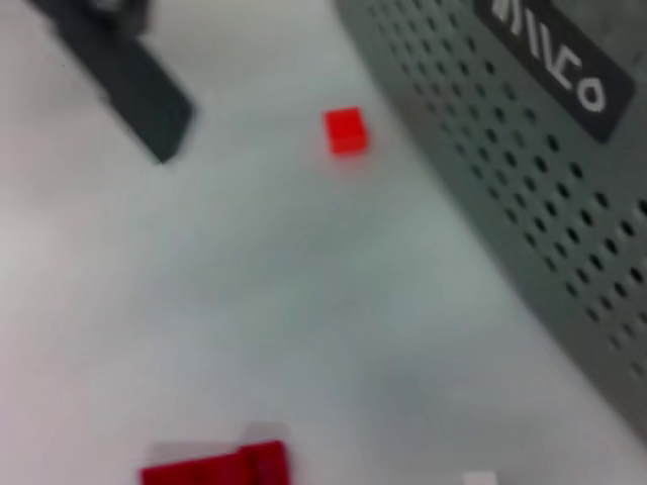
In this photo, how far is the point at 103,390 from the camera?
216 millimetres

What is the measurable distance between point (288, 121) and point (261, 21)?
2.27 inches

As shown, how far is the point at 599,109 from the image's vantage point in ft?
0.48

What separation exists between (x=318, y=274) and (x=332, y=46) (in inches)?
4.42

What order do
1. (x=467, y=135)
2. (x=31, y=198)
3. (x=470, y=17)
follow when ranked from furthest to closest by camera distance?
1. (x=31, y=198)
2. (x=467, y=135)
3. (x=470, y=17)

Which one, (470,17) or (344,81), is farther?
(344,81)

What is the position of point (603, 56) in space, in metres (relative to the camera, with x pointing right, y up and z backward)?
(0.060, 0.042, -0.137)

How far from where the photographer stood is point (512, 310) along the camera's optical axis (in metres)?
0.23

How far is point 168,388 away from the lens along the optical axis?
216 millimetres

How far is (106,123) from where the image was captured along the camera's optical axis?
0.860 ft

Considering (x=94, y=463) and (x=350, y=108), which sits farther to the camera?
(x=350, y=108)

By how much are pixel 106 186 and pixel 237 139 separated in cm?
5.6

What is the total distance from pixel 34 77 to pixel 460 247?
198mm

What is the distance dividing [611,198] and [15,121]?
233 millimetres

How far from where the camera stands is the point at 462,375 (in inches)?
8.63

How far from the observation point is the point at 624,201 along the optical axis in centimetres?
15.3

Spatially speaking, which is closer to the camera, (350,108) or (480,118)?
(480,118)

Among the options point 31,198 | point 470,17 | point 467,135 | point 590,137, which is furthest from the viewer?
point 31,198

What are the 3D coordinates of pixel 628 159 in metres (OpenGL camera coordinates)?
(0.070, 0.020, -0.145)

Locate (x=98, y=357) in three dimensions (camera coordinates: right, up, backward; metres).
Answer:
(-0.083, -0.040, -0.221)

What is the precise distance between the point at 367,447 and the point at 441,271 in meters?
0.07

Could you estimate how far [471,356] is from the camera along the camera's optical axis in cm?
22.2

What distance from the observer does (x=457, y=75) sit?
19.5 centimetres
